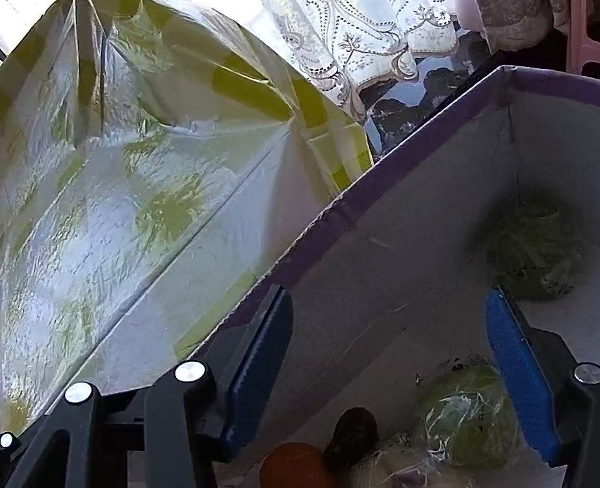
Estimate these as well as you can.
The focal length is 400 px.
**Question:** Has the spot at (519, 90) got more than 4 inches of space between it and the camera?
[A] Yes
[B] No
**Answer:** A

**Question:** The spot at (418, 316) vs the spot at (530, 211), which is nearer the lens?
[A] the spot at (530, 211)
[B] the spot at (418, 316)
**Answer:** A

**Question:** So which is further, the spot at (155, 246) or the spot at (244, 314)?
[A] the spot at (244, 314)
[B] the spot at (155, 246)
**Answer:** B

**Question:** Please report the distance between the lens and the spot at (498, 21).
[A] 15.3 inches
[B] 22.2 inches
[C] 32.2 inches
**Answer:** C

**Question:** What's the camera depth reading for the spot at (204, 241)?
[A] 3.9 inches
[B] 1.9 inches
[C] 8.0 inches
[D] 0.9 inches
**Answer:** C

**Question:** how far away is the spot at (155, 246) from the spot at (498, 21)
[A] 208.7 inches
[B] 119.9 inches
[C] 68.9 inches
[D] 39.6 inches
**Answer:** D

